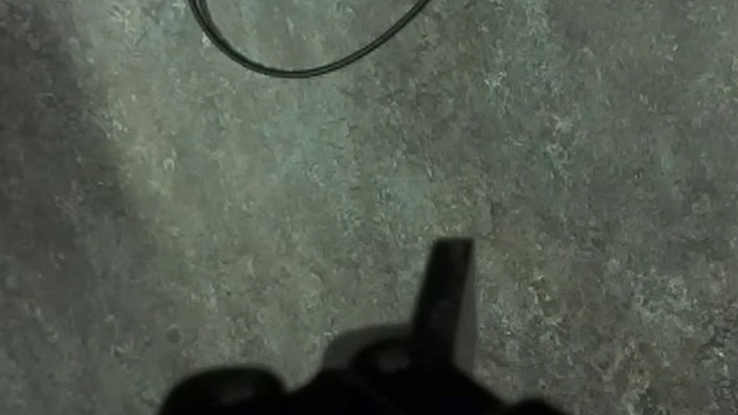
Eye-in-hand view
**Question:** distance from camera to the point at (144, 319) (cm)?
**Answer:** 158.5 centimetres

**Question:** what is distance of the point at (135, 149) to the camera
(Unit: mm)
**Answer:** 1423 millimetres

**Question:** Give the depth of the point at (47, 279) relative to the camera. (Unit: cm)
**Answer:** 162.0 centimetres

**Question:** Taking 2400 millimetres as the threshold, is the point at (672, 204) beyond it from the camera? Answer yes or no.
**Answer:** no

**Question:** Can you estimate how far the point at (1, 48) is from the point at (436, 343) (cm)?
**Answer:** 143.2 centimetres

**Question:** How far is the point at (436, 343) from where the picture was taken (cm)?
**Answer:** 12.4 centimetres

